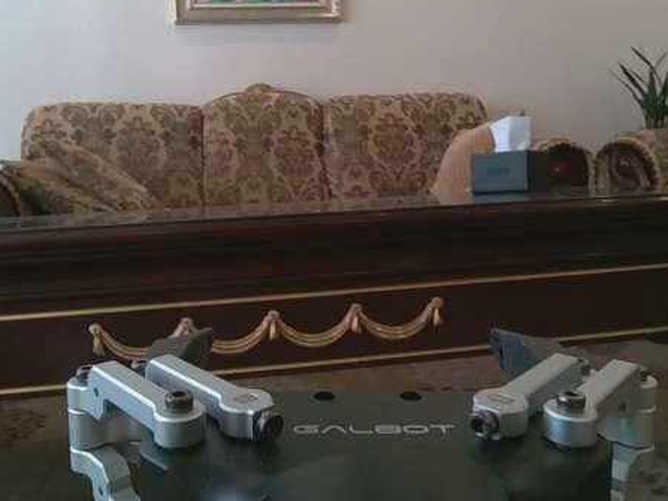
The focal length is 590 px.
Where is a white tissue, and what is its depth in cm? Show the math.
Location: (513, 130)
Edge pixels: (494, 134), (530, 132)
Size in pixels = √((530 - 494)² + (134 - 132)²) = 36 px
Real size ≈ 7.0 cm
Distance from the camera = focal length · real size / size in pixels = 590 · 7.0 / 36 = 114.7 cm
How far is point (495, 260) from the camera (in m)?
0.776
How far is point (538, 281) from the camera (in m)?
0.790
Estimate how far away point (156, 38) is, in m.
2.757
